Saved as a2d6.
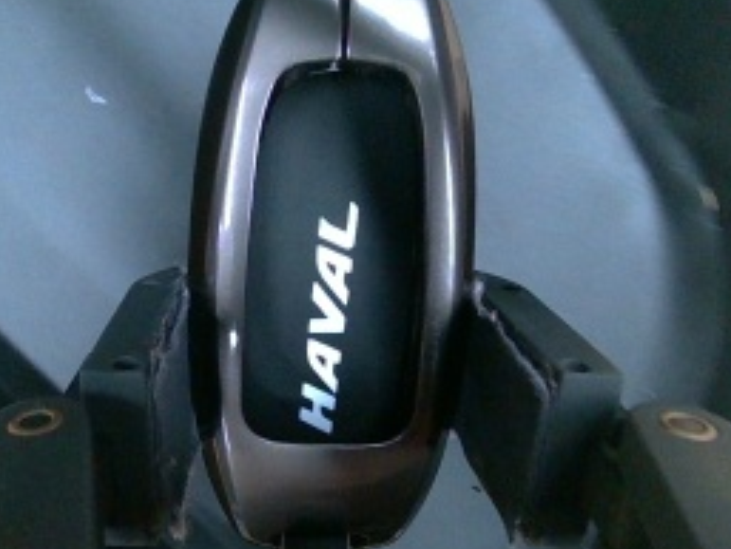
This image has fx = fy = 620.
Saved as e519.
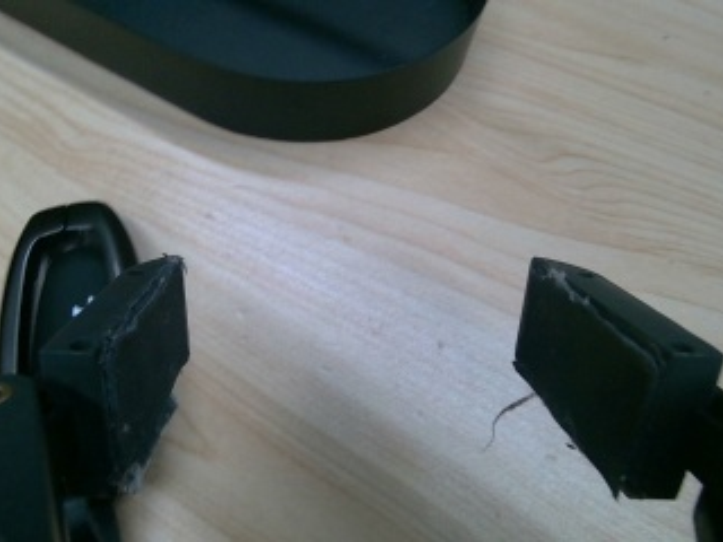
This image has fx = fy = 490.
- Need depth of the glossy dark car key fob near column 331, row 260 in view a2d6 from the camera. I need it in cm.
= 7.9
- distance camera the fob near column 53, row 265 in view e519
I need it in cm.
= 14.0
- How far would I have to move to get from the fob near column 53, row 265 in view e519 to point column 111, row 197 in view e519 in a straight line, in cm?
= 3.3
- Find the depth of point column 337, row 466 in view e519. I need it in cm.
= 13.4
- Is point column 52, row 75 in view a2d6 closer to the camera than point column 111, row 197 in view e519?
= yes
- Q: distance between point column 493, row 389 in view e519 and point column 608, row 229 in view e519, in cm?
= 7.7
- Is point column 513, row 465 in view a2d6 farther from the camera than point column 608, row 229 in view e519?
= no
